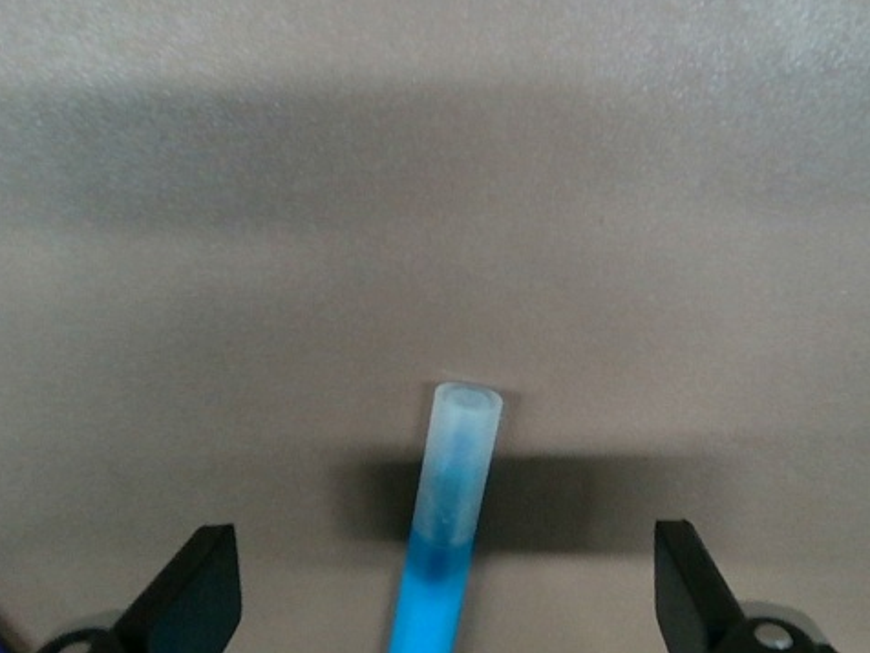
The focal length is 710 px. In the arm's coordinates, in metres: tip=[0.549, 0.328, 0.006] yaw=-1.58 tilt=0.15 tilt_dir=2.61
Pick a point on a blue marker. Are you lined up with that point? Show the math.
Blue marker: at (441, 567)
Spot straight below the gripper: (447, 534)
Gap right in the image ≈ -0.001 m
Gap up in the image ≈ -0.004 m
Image right, in the arm's axes = (cos(yaw), sin(yaw)) = (cos(-1.58), sin(-1.58)) = (-0.009, -1.000)
Image up, in the arm's axes = (-sin(yaw), cos(yaw)) = (1.000, -0.009)
Move = gap right × image right + gap up × image up = -0.001 × (-0.009, -1.000) + (-0.004) × (1.000, -0.009) = (-0.004, 0.001) m
New position = tip + move = (0.549, 0.328) + (-0.004, 0.001) = (0.545, 0.329) m
Length of the move = √((-0.004)² + 0.001²) = 0.004 m
Lined up (within 0.02 m)? 0.004 < 0.02, so yes
